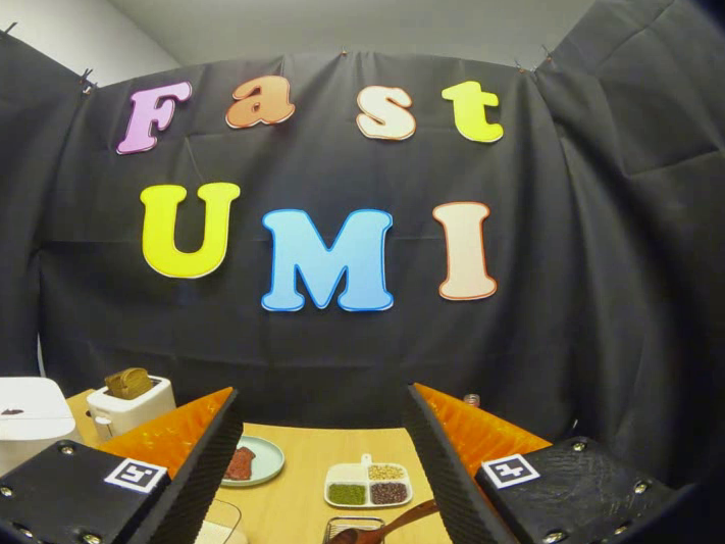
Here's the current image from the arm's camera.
How much distance separates the camera from the spot at pixel 286,88 in millimeters? Roughly is fine. Don't use digits. nine hundred millimetres
How far is the spot at pixel 513,162 from where the picture was taken in millimeters? Roughly is fine. Don't use digits. eight hundred ninety-seven millimetres
Tell me the distance from the viewpoint to the spot at pixel 520,357. (Unit: millimeters) Roughly is fine. Don't use digits. seven hundred ninety-nine millimetres
From this vantage point, how far off is the spot at pixel 121,60 in millimeters? Roughly is fine. Don't use digits. one thousand three hundred eighty-nine millimetres
